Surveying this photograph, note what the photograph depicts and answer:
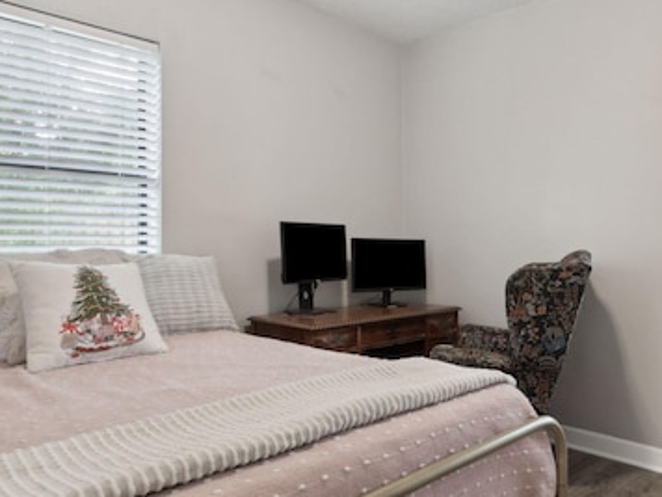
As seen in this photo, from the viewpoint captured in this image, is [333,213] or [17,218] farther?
[333,213]

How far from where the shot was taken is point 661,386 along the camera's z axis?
8.29 ft

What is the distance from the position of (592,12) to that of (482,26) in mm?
723

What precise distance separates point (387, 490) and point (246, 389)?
648mm

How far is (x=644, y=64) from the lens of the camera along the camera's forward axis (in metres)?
2.58

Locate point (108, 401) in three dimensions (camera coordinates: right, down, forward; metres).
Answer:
(-0.53, 0.37, 1.49)

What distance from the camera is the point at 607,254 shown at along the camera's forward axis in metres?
2.73

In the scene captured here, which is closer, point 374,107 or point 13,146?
point 13,146

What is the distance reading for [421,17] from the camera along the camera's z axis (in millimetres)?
3436

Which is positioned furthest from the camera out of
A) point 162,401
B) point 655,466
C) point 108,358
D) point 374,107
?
point 374,107

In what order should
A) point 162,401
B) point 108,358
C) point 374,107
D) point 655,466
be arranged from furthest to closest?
point 374,107 > point 655,466 > point 108,358 > point 162,401

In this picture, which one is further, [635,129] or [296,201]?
[296,201]

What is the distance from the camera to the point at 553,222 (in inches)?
117

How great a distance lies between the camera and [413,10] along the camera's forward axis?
334 centimetres

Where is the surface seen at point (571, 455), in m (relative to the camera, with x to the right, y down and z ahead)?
(1.29, 1.11, 2.82)

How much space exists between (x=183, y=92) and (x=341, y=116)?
101cm

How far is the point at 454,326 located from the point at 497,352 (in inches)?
22.0

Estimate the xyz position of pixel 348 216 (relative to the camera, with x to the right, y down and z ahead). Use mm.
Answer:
(135, -201, 3617)

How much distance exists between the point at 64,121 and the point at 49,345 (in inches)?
45.1

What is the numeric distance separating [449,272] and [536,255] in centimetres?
67

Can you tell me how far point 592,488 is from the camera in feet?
7.83

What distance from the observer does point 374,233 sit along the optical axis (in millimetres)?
3750

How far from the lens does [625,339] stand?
2656 millimetres
